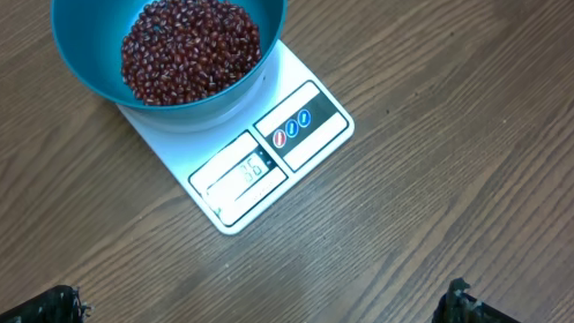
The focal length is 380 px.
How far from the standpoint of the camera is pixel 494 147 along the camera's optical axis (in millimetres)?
357

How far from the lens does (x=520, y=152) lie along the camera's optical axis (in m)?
0.357

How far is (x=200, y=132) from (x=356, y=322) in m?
0.209

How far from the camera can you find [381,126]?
357 millimetres

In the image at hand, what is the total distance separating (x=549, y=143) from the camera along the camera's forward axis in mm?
360

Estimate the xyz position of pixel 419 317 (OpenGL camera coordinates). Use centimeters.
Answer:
(11.1, -13.1, -31.5)

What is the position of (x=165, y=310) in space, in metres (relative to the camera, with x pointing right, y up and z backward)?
(-0.103, -0.127, -0.307)

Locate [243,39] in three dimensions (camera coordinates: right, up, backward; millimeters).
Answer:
(-38, 103, -319)

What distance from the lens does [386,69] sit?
0.373m

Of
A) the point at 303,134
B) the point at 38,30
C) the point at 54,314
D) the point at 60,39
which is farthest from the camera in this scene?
the point at 38,30

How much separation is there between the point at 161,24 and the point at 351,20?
186 mm

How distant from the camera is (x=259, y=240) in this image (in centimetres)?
32.5

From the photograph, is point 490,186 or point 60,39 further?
point 490,186

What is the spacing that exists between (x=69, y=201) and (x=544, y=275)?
423 millimetres

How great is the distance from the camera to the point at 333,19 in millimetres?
386

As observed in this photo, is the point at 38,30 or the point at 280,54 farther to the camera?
the point at 38,30

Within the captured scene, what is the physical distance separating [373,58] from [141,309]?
315mm

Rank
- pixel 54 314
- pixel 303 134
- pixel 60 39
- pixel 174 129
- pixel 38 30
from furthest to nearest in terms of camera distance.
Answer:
1. pixel 38 30
2. pixel 303 134
3. pixel 174 129
4. pixel 60 39
5. pixel 54 314

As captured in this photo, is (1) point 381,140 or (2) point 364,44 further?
(2) point 364,44

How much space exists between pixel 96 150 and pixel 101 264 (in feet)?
0.345

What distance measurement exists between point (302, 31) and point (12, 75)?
0.958 feet

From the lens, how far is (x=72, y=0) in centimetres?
27.3

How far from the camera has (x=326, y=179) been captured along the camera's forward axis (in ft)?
1.123
